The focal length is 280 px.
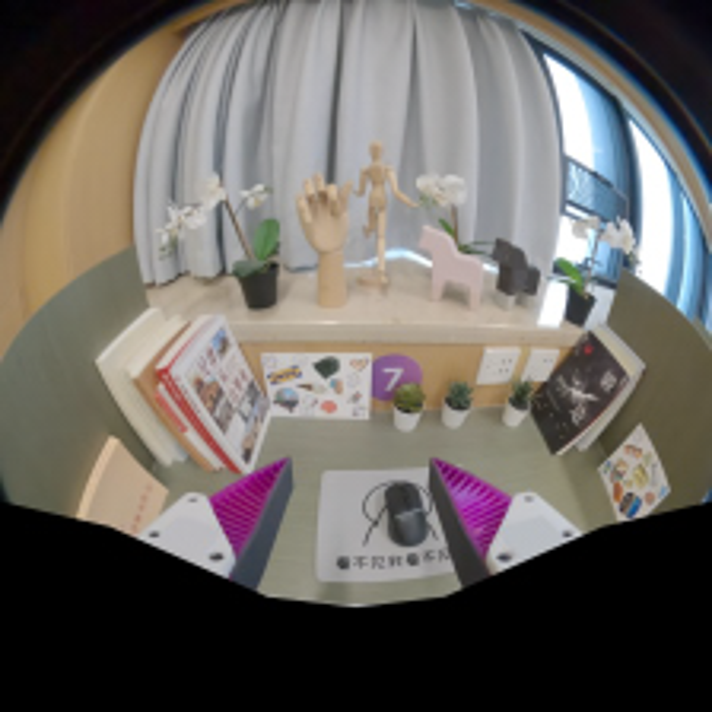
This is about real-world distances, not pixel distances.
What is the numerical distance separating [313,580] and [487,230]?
3.031 feet

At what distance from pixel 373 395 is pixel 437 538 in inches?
11.95

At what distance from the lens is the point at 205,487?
0.403 m

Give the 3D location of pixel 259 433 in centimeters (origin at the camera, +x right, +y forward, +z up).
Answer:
(-18.7, 49.6, -15.1)

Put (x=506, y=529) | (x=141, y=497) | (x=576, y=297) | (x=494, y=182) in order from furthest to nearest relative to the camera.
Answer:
(x=494, y=182), (x=576, y=297), (x=141, y=497), (x=506, y=529)

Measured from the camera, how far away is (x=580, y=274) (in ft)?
1.488

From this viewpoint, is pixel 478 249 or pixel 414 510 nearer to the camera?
pixel 414 510

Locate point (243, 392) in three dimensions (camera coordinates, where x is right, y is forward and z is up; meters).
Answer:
(-0.205, 0.472, -0.068)

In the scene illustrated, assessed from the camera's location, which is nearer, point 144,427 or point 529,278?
point 144,427

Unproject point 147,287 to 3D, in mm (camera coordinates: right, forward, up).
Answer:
(-680, 693, 220)

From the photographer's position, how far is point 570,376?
18.63 inches

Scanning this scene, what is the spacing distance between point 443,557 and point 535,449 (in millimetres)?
308

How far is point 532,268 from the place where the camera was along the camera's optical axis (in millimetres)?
490

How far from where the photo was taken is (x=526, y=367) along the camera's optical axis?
515 millimetres

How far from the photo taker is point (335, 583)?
0.288m

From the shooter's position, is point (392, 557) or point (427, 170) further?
point (427, 170)

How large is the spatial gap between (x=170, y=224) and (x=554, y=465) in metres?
0.859

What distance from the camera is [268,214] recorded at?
0.686 m

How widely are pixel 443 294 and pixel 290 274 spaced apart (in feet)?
1.233

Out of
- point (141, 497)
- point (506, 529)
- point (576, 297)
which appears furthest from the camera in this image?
point (576, 297)

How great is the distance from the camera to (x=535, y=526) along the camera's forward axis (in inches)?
2.73

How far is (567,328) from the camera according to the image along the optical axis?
481 millimetres

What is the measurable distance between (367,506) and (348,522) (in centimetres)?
4.2
